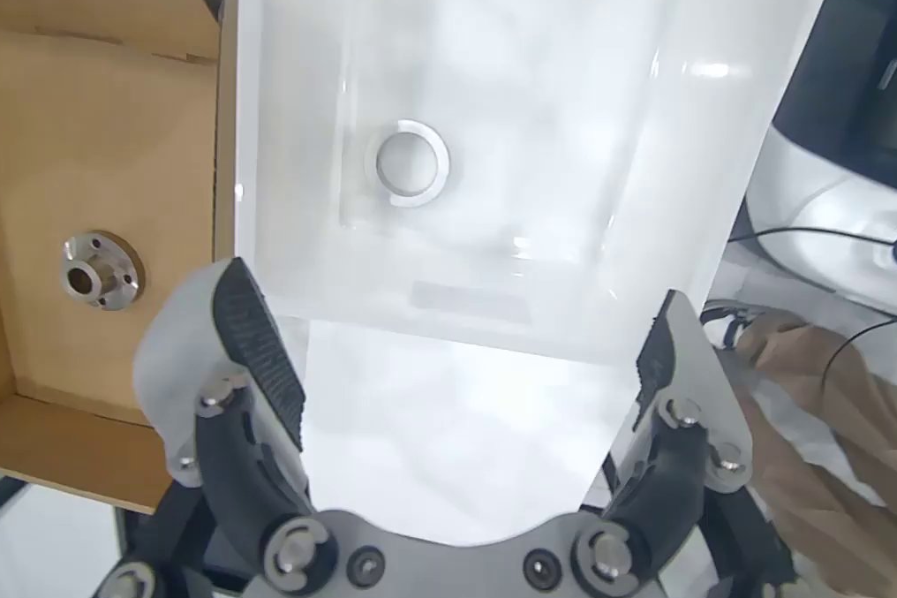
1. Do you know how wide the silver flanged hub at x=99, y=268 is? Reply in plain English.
The silver flanged hub at x=99, y=268 is roughly 55 mm across.
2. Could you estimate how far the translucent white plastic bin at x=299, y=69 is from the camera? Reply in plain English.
Seen from the camera, the translucent white plastic bin at x=299, y=69 lies at a depth of 229 mm.
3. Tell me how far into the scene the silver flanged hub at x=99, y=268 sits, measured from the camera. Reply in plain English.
Along the camera's viewing axis, the silver flanged hub at x=99, y=268 is 274 mm out.
